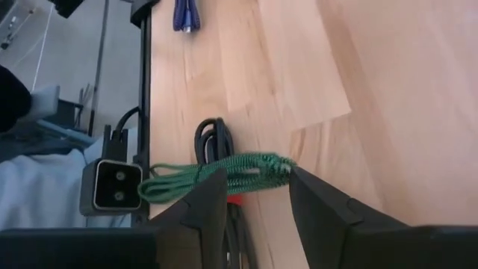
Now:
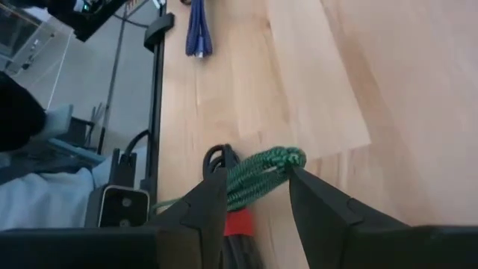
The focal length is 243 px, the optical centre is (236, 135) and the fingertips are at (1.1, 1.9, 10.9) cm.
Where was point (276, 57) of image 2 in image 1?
[263, 32]
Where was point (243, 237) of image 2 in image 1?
[232, 207]
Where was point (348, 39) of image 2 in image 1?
[334, 14]
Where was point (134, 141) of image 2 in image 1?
[124, 117]
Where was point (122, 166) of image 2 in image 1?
[114, 142]
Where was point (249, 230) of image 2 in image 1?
[237, 199]
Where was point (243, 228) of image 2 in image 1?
[232, 197]
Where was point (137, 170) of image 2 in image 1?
[129, 146]
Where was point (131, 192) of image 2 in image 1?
[125, 166]
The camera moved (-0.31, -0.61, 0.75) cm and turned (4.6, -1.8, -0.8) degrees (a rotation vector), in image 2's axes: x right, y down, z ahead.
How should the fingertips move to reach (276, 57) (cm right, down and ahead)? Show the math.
Match in image 1: (263, 32)
Lens distortion: small
Corrected for the turn = (263, 32) rotated by (-4.6, 1.8, 0.8) degrees = (271, 54)
Parallax in x = 271 - 276 = -5 px, too small to triangulate
Depth ~ 20.9 cm
Right of the camera = (x - centre x) * depth / focal length = (276 - 236) * 20.9 / 243 = 3.4 cm
Down from the camera = (y - centre y) * depth / focal length = (57 - 135) * 20.9 / 243 = -6.7 cm
From the fingertips = (right, down, depth) - fingertips = (3.4, -6.7, 20.9) - (1.1, 1.9, 10.9) = (2.3, -8.6, 10.0) cm
Between the fingers? no
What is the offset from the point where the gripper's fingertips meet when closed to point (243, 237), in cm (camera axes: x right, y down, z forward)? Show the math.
Match in image 1: (232, 207)
Lens distortion: small
Corrected for the turn = (232, 207) rotated by (-4.6, 1.8, 0.8) degrees = (238, 229)
Parallax in y = 229 - 237 = -8 px, too small to triangulate
Depth ~ 15.0 cm
Right of the camera = (x - centre x) * depth / focal length = (243 - 236) * 15.0 / 243 = 0.4 cm
Down from the camera = (y - centre y) * depth / focal length = (237 - 135) * 15.0 / 243 = 6.3 cm
From the fingertips = (right, down, depth) - fingertips = (0.4, 6.3, 15.0) - (1.1, 1.9, 10.9) = (-0.7, 4.4, 4.1) cm
Between the fingers? no
